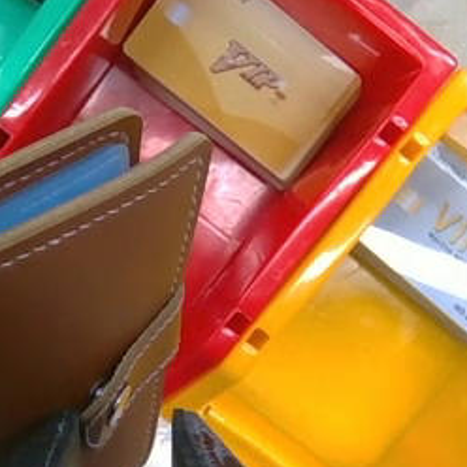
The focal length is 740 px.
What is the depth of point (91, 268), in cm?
12.1
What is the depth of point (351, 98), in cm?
31.1
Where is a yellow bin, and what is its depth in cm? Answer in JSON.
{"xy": [379, 420], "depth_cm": 36.3}
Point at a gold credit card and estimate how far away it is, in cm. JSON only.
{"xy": [225, 53], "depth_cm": 30.7}
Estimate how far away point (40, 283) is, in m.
0.11
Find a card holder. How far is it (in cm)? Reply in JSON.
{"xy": [29, 279], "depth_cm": 11.1}
